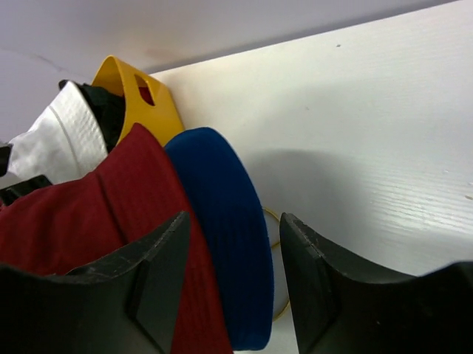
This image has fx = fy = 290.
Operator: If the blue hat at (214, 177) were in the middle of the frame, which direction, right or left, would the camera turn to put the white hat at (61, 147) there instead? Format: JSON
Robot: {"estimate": "left"}
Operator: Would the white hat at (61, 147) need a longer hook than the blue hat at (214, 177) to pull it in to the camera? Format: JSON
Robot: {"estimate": "yes"}
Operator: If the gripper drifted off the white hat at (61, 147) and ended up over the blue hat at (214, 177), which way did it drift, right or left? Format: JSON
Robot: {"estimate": "right"}
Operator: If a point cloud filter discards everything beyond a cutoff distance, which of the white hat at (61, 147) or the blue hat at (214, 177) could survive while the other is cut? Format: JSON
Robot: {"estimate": "the blue hat"}
